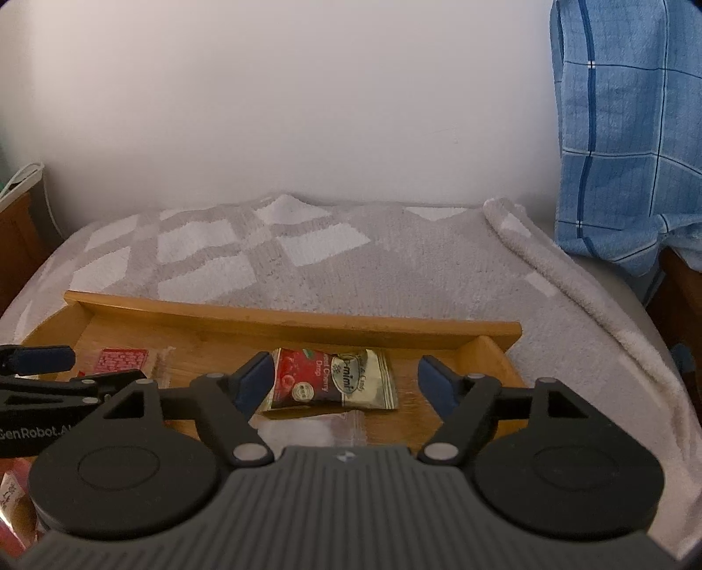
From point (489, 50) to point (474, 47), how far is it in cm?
1.9

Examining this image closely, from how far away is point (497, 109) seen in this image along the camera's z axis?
1.045 ft

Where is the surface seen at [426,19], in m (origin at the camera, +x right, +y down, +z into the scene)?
(0.085, -0.280, 0.262)

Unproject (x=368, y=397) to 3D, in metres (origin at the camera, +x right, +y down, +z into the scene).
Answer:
(0.011, 0.064, 0.168)

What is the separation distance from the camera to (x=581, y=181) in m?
0.31

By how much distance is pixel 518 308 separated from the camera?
0.787ft

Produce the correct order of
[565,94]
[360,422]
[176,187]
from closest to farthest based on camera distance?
[360,422] → [565,94] → [176,187]

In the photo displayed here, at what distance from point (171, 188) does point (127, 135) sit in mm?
114

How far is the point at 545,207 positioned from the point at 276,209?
360 mm

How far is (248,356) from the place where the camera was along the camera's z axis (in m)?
0.20

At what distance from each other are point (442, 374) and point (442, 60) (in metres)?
0.34

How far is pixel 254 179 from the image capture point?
0.42m

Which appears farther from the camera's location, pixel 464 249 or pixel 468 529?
pixel 464 249

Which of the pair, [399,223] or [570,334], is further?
[399,223]

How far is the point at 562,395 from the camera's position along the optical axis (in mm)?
72

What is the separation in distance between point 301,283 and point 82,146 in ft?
1.53

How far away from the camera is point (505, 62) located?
0.28 metres

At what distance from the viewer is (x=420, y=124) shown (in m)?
0.35

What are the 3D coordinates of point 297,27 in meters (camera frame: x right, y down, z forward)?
(-0.057, -0.281, 0.282)

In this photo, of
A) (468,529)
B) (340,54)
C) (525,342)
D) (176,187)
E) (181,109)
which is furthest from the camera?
(176,187)

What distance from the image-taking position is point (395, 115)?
0.35m

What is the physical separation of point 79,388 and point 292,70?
36.5 cm
